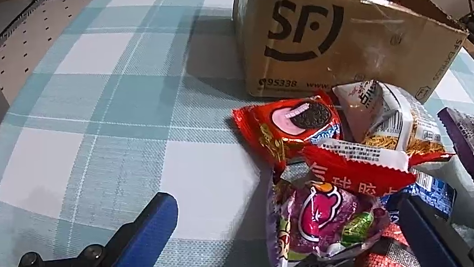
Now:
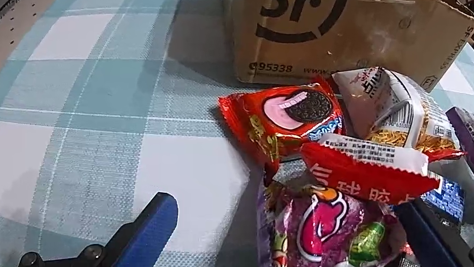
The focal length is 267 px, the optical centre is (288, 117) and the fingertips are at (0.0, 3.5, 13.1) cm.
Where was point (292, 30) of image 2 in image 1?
[295, 50]
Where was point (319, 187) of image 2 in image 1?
[317, 182]
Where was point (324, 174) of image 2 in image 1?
[321, 171]
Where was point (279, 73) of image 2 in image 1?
[285, 88]
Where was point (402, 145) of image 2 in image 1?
[393, 148]
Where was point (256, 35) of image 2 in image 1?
[265, 55]
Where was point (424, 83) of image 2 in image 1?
[418, 93]
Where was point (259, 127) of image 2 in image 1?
[268, 133]
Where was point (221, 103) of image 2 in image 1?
[235, 115]
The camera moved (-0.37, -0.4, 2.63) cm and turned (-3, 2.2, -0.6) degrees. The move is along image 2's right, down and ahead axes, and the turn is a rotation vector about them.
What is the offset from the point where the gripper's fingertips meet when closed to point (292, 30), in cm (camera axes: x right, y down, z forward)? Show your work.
Same point in image 1: (295, 50)
Lens distortion: small
With the camera's turn undone = (295, 50) rotated by (3, -2.2, 0.6) degrees = (286, 35)
Disparity in x = 286 - 292 = -6 px, too small to triangulate
Depth ≈ 16.3 cm
Right of the camera ≈ 0.3 cm
Down from the camera ≈ -5.5 cm
Offset = (right, down, depth) - fingertips = (0.3, -5.5, 16.3) - (0.0, 3.5, 13.1) = (0.3, -9.0, 3.2) cm
Between the fingers? no
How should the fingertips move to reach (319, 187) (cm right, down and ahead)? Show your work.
Same point in image 1: (317, 182)
Lens distortion: small
With the camera's turn undone = (317, 182) rotated by (3, -2.2, 0.6) degrees = (306, 167)
Disparity in y = 167 - 187 = -20 px
Pixels from centre = 167 - 117 = 50 px
Depth = (focal length × move down - pixels from centre × move ahead) / disparity = (267 × (-0.4) - 50 × 2.63) / (-20) = (-106.8 - 131.5) / (-20) = -238.3 / (-20) = 11.9 cm
Right of the camera = (x - centre x) × depth / focal length = (319 - 288) × 11.9 / 267 = 1.4 cm
Down from the camera = (y - centre y) × depth / focal length = (187 - 117) × 11.9 / 267 = 3.1 cm
Offset = (right, down, depth) - fingertips = (1.4, 3.1, 11.9) - (0.0, 3.5, 13.1) = (1.4, -0.4, -1.2) cm
Between the fingers? yes
